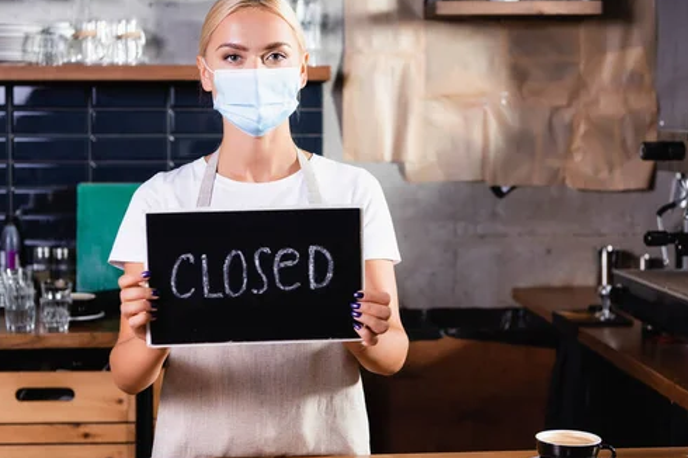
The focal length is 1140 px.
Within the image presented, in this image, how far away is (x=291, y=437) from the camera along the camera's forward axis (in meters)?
2.26

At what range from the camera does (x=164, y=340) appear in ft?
6.62

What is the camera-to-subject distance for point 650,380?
2.91 metres

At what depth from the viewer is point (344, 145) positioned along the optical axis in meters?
4.30

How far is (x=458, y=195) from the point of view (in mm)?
4393

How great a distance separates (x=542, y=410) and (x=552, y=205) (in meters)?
0.94

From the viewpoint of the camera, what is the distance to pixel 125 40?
404cm

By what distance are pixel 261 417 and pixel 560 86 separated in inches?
98.0

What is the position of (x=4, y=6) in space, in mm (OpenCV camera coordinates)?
(-1241, -814, 4179)

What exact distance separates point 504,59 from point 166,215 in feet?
8.49

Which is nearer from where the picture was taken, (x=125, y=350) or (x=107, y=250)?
(x=125, y=350)

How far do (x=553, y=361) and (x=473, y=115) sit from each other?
1.05m

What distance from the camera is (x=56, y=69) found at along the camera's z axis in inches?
156

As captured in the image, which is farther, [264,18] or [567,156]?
[567,156]

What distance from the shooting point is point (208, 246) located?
2.01 metres

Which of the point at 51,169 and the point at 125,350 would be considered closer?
the point at 125,350

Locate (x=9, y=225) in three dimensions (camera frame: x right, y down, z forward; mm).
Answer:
(-1229, -13, 4193)

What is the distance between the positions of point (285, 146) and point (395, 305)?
1.33ft

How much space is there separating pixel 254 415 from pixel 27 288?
156 cm

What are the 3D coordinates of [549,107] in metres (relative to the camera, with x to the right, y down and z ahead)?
(0.79, -0.47, 4.36)

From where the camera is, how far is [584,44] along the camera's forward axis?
4353mm
